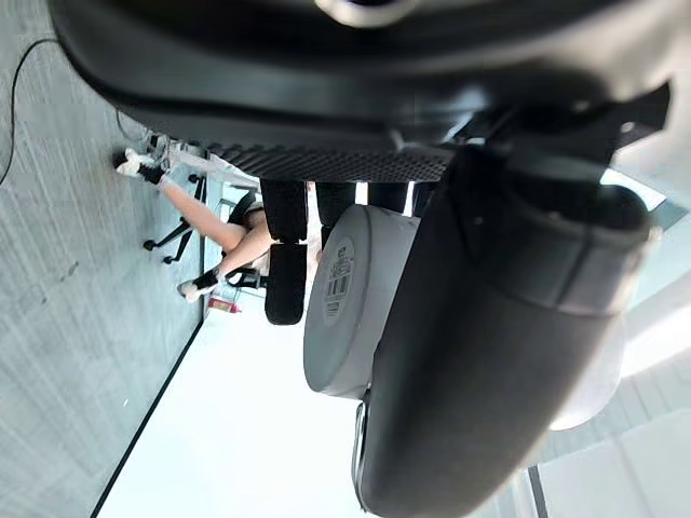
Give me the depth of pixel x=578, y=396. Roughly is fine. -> 11 centimetres
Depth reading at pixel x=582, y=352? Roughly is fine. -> 5 centimetres
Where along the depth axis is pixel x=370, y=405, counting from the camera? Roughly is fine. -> 7 centimetres
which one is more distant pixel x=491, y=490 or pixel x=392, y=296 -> Pixel x=392, y=296
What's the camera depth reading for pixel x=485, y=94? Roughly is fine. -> 4 centimetres
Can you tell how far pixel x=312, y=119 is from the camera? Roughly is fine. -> 5 centimetres
